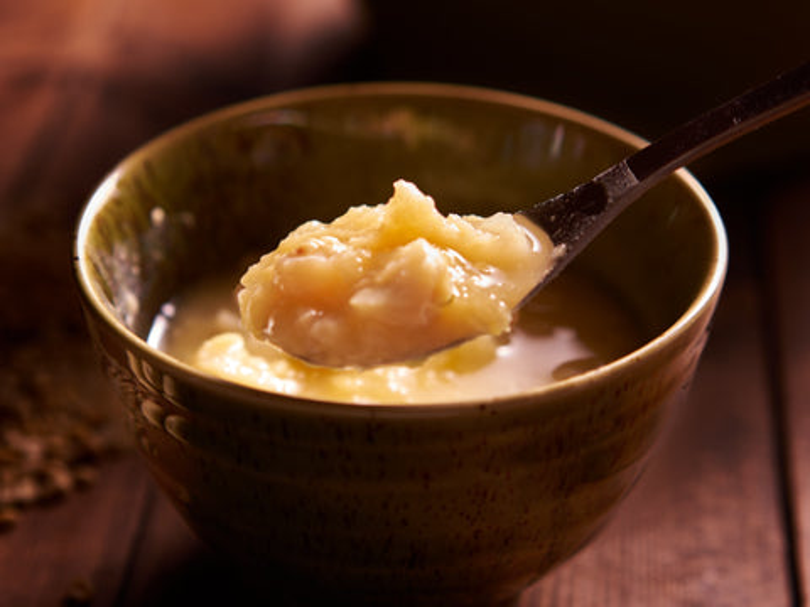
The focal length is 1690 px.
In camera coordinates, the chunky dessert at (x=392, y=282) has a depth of 29.8 centimetres.
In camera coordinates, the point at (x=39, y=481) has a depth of 38.6 centimetres.
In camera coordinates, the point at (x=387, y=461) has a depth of 28.1 centimetres.
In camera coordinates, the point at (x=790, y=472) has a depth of 38.7 centimetres.
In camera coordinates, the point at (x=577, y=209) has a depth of 32.3 centimetres.
